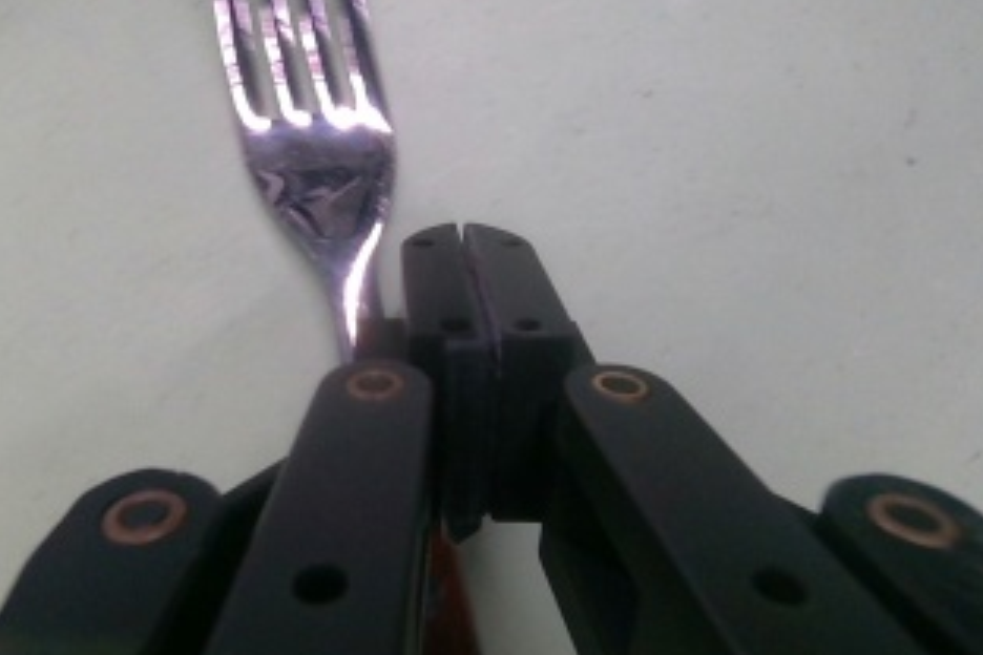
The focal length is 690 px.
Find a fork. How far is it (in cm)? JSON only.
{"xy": [307, 99], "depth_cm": 10.9}
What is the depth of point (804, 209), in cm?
11.7
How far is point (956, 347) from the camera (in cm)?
11.7
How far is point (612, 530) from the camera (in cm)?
6.7
